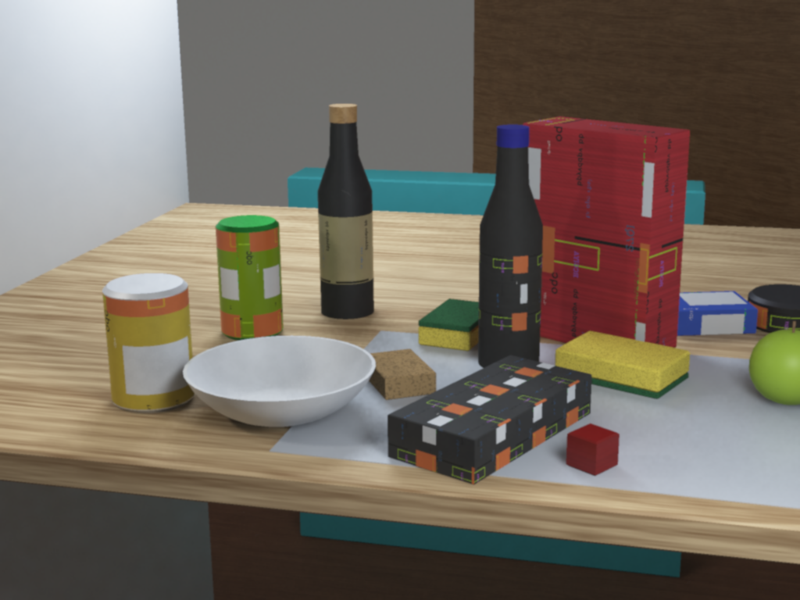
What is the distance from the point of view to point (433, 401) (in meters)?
0.94

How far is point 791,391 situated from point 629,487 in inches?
8.50

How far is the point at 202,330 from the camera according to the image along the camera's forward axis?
1.25 meters

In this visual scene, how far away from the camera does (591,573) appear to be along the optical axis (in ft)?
7.95

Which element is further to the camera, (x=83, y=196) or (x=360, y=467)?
(x=83, y=196)

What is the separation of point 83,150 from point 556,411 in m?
0.87

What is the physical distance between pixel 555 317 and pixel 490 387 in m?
0.24

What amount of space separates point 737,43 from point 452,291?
4.00 m

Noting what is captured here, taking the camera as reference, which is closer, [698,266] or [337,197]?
[337,197]

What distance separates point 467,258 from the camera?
60.32 inches

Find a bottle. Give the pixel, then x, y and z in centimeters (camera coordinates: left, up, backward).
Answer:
(345, 223), at (5.9, 8.2, -124.9)

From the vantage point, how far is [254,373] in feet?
3.51

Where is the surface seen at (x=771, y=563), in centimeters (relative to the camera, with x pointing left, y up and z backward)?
(-78.6, -55.8, -245.4)

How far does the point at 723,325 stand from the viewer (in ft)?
3.98

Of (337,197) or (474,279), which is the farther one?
(474,279)

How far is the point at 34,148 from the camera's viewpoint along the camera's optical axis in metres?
1.44

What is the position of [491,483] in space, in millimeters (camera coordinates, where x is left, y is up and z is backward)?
(-70, -140, -880)

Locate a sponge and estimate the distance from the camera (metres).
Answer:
(626, 363), 1.052 metres

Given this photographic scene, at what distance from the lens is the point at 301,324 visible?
126.4 cm
